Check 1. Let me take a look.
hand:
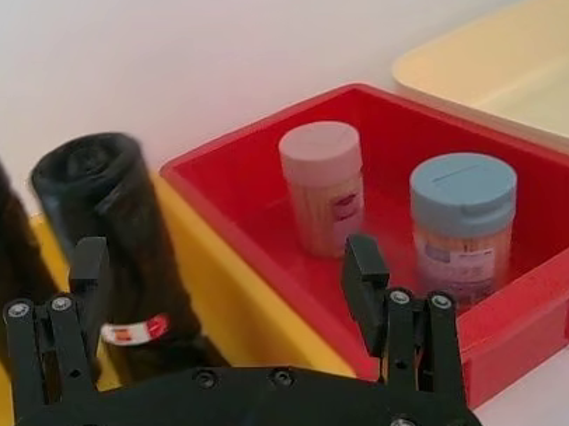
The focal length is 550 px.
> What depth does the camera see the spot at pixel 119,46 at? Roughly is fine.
Roughly 40 cm from the viewpoint.
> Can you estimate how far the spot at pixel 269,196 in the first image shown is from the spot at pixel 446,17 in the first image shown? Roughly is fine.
They're about 29 cm apart.
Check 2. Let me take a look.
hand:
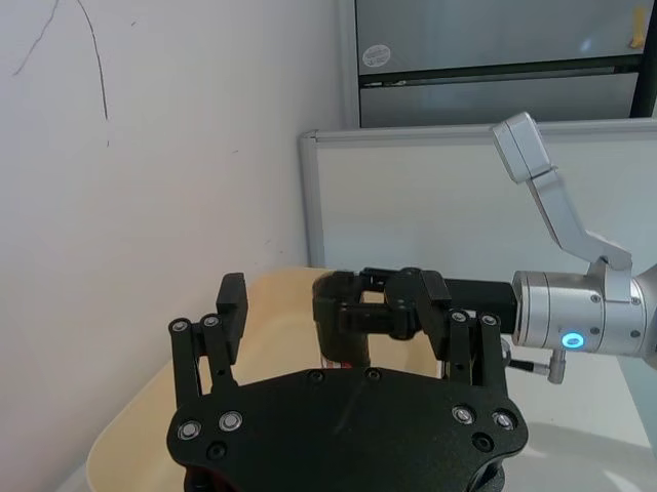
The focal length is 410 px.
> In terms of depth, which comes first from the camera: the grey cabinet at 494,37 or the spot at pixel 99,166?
The spot at pixel 99,166, I think.
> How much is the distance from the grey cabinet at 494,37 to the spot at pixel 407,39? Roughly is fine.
That's roughly 23 cm.
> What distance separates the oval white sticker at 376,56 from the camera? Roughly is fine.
Close to 115 cm.
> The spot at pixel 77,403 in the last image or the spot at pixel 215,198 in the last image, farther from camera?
The spot at pixel 215,198 in the last image, I'd say.
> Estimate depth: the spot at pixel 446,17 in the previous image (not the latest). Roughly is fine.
59 cm, roughly.
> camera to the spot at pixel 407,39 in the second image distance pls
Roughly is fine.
Around 112 cm.
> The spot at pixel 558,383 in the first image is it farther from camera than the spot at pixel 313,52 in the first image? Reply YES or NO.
NO
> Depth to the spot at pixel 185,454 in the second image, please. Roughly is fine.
Roughly 10 cm from the viewpoint.
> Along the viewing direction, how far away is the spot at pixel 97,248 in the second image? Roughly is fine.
40 cm.
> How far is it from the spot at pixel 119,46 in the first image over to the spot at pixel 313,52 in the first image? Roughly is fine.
Close to 18 cm.
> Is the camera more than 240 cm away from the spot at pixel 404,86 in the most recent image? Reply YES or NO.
NO
